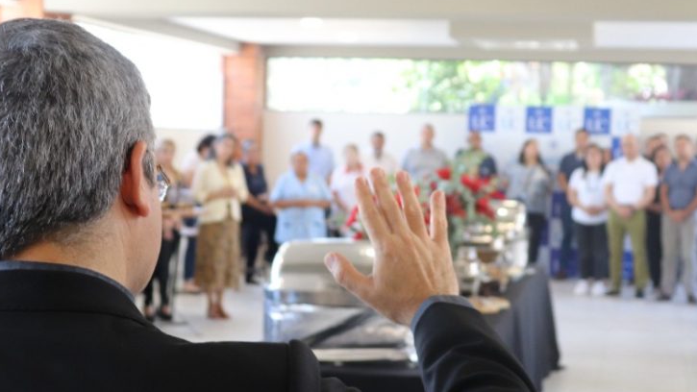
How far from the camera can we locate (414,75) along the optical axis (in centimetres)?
1579

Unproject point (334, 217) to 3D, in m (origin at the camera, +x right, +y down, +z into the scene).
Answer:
(-0.07, 0.10, 5.61)

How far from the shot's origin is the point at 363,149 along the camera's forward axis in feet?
50.9

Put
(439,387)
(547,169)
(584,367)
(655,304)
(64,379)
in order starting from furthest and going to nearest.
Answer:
(547,169) → (655,304) → (584,367) → (439,387) → (64,379)

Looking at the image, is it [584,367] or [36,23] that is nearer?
[36,23]

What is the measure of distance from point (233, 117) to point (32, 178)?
48.6ft

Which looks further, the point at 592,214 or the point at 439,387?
the point at 592,214

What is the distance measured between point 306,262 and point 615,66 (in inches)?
475

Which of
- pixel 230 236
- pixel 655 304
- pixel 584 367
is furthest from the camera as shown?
pixel 655 304

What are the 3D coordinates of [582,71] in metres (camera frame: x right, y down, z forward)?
(2.98, -1.59, 15.34)

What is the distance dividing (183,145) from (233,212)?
4.48 m

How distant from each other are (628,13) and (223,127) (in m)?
7.04

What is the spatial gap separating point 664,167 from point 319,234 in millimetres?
3795

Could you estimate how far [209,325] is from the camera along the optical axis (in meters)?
9.07

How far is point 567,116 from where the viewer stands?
1402 cm

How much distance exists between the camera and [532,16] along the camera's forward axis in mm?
10153

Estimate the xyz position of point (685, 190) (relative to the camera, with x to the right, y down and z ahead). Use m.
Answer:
(3.31, -0.05, 11.76)

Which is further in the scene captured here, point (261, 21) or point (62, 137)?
point (261, 21)

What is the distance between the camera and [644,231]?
38.5 feet

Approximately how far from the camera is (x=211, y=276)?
30.8 feet

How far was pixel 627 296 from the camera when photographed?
11.9 meters

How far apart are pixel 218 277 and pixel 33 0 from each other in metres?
2.96

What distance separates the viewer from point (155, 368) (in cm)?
88
